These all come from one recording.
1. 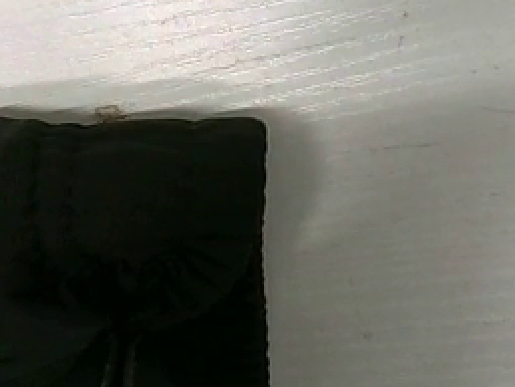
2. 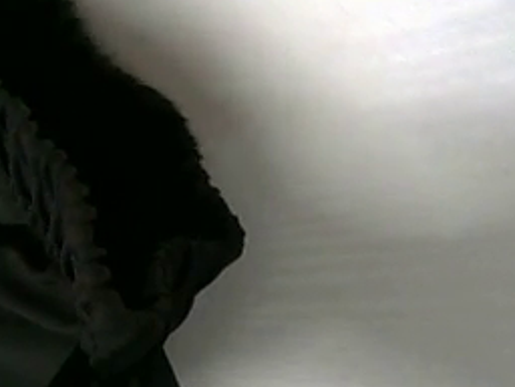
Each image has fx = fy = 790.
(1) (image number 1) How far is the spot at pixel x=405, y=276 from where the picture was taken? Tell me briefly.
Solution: Estimated at 14.7cm.
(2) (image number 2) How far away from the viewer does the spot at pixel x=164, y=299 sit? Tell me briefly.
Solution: Estimated at 13.7cm.
